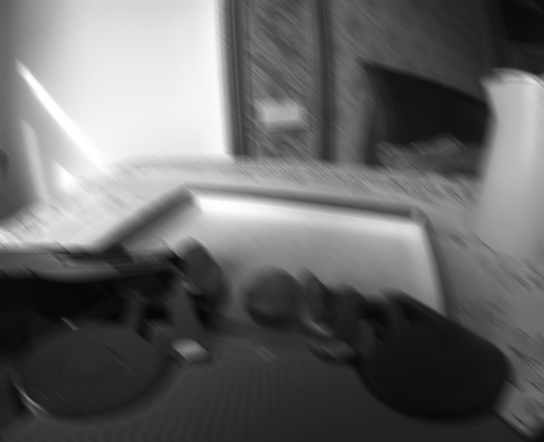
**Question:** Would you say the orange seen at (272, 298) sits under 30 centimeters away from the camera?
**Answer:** Yes

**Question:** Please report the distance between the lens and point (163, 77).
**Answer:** Approximately 77.1 centimeters

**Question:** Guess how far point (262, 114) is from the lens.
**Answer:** Approximately 88.6 centimeters

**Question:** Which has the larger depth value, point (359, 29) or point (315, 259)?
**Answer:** Point (359, 29)

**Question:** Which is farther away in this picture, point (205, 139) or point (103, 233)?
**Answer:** Point (205, 139)

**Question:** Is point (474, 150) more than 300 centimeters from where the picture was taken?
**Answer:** No

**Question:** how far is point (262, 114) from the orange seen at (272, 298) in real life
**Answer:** Approximately 83.9 centimeters

